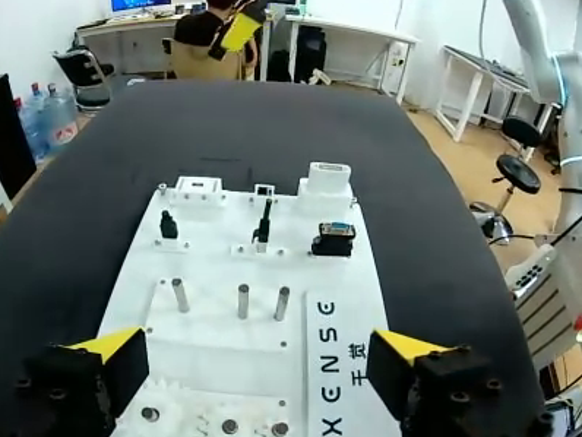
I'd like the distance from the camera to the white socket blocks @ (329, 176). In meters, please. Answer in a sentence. The white socket blocks @ (329, 176) sits 0.334 meters from the camera.
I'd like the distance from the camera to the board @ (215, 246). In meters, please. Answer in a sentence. The board @ (215, 246) sits 0.308 meters from the camera.
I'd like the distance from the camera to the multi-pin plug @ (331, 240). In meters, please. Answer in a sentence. The multi-pin plug @ (331, 240) sits 0.293 meters from the camera.
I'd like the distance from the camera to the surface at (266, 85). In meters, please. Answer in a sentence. The surface at (266, 85) sits 0.727 meters from the camera.
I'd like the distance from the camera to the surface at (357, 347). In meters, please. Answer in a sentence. The surface at (357, 347) sits 0.242 meters from the camera.
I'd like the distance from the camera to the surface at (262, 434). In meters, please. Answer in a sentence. The surface at (262, 434) sits 0.175 meters from the camera.
